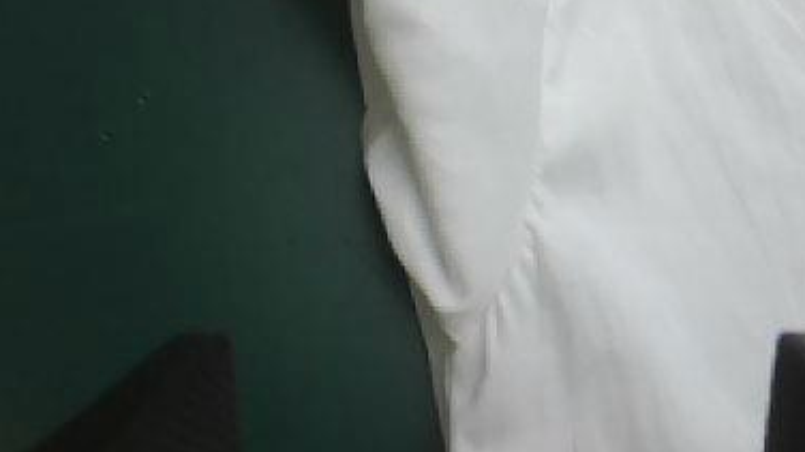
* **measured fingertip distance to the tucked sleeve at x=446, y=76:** 177 mm
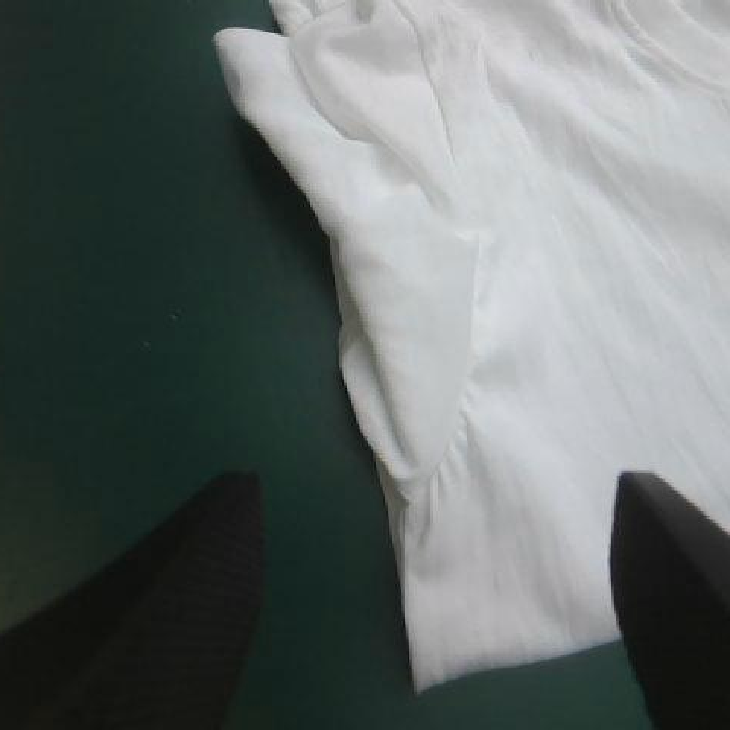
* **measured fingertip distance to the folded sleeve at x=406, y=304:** 166 mm
